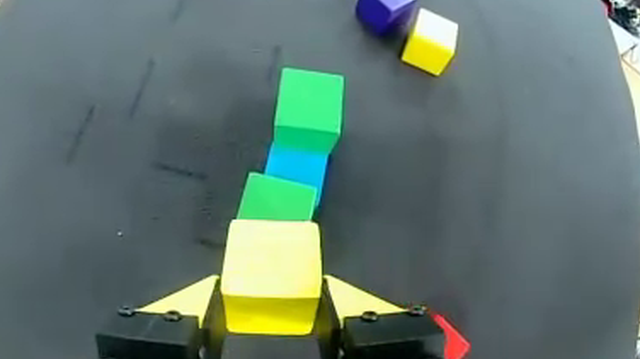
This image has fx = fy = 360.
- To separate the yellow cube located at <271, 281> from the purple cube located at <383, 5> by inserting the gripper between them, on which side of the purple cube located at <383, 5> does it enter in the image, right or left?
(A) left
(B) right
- A
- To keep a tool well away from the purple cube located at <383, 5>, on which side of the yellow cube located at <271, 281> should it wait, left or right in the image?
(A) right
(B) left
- B
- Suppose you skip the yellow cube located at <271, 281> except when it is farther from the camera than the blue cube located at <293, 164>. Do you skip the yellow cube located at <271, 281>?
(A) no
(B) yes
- B
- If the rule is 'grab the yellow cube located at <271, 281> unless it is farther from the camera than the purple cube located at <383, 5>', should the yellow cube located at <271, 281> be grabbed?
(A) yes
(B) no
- A
